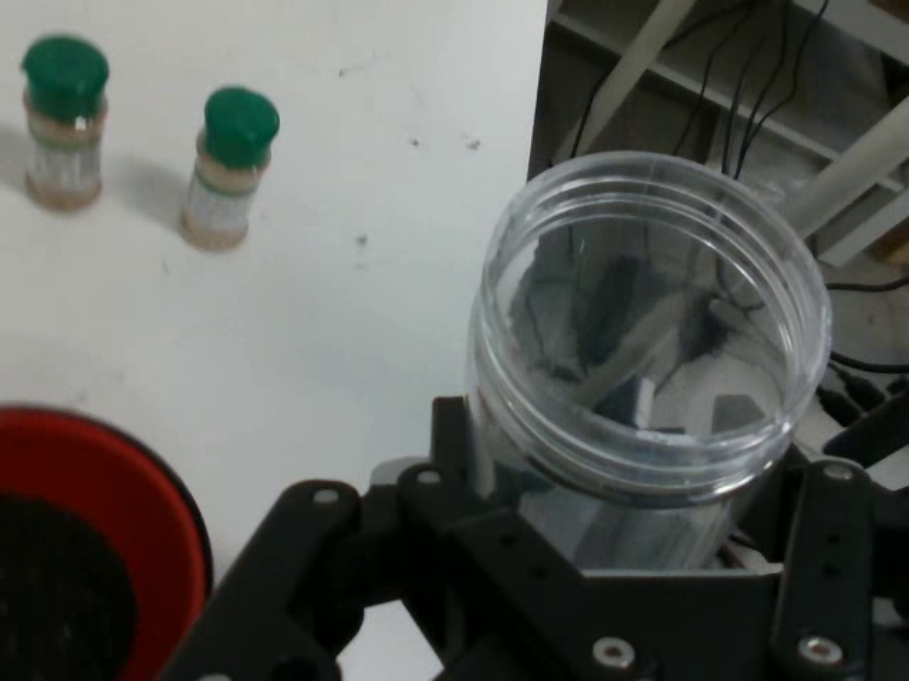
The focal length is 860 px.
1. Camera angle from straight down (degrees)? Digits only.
36
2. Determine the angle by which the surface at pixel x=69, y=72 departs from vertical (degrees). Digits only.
86
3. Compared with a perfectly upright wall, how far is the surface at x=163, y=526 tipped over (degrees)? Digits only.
24
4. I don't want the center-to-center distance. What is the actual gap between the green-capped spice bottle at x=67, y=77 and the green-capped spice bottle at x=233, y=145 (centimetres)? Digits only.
4
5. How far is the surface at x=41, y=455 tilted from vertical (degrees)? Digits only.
24
